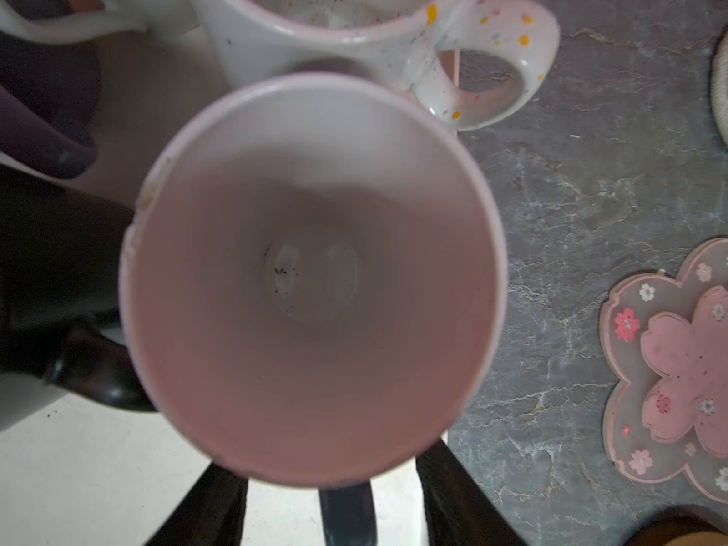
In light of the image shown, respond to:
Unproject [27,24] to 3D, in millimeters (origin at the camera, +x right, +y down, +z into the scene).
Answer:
(-100, -69, 81)

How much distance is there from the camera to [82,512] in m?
0.145

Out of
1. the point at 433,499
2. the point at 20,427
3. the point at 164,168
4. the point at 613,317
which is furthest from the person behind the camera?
the point at 613,317

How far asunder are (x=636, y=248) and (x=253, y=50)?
0.240 metres

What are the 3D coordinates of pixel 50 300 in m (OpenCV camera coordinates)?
(-0.082, 0.007, 0.072)

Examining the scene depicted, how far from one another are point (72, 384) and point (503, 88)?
16.2 centimetres

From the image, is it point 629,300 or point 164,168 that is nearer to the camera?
point 164,168

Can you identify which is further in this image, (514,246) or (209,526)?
(514,246)

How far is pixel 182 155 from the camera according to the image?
0.060m

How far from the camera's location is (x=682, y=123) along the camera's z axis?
8.39 inches

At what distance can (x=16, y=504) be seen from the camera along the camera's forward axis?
139mm

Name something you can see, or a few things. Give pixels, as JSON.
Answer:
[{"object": "blue mug", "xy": [306, 283]}]

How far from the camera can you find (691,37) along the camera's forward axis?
8.38 inches

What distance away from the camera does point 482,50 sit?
0.095 meters

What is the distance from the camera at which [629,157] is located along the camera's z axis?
20.6 centimetres

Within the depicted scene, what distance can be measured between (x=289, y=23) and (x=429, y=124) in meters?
0.041

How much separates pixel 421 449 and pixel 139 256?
6.6 centimetres

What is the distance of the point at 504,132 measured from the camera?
0.623 feet
